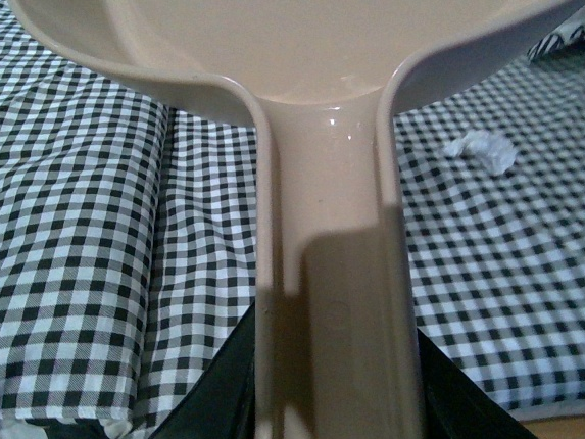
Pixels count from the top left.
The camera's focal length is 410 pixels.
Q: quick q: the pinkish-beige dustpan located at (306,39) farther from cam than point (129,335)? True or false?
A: false
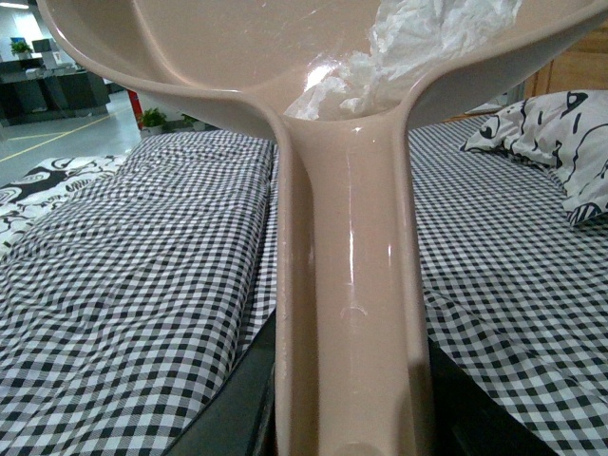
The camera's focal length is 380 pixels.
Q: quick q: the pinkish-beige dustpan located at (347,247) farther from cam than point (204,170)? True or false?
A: false
